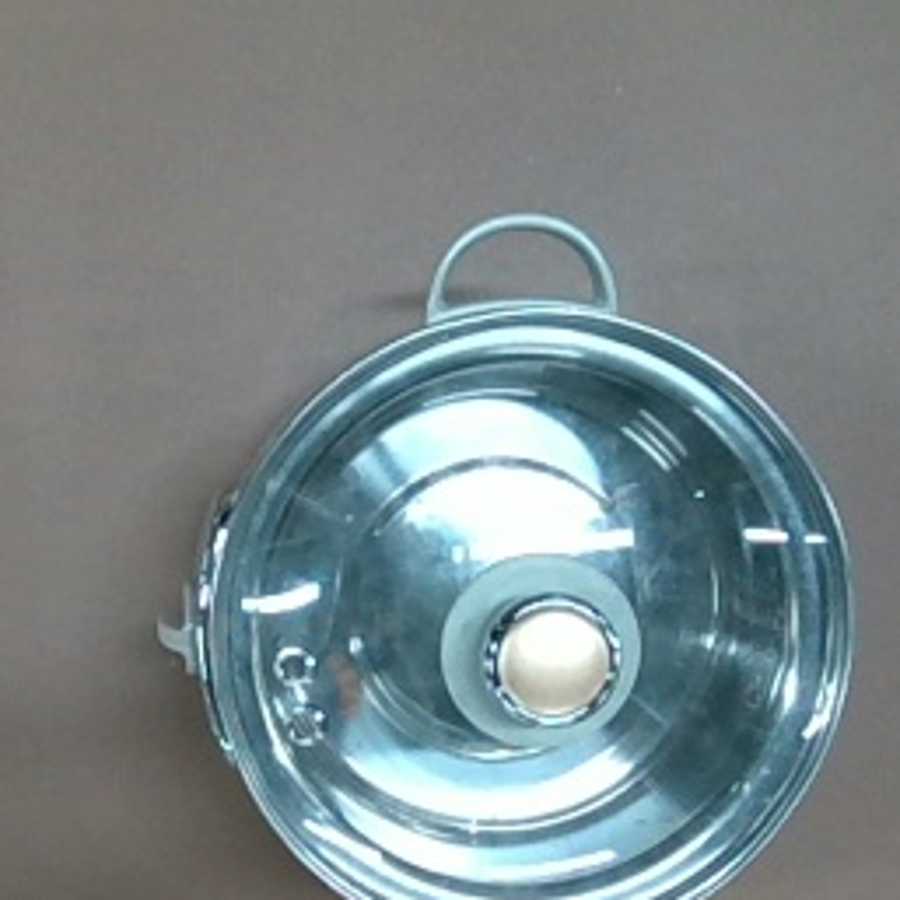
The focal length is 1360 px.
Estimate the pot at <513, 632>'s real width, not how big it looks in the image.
255 millimetres
